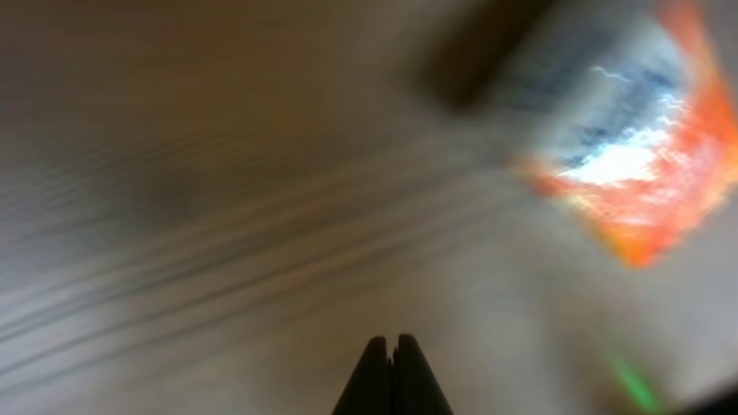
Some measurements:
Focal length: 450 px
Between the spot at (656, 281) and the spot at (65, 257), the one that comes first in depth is the spot at (65, 257).
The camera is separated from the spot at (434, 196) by 13.3cm.
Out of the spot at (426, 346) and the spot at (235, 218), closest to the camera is the spot at (235, 218).
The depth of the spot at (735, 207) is 18.3cm.
